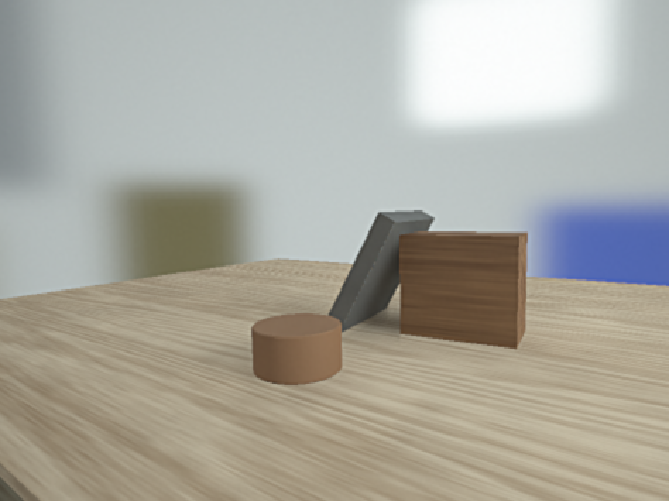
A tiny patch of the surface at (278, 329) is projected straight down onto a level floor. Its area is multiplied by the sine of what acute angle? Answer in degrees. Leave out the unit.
89
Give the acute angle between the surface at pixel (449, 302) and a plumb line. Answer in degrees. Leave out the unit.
0
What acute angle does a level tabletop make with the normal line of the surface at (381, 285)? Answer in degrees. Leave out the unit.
29
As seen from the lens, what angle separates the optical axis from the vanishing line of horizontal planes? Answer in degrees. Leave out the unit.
5
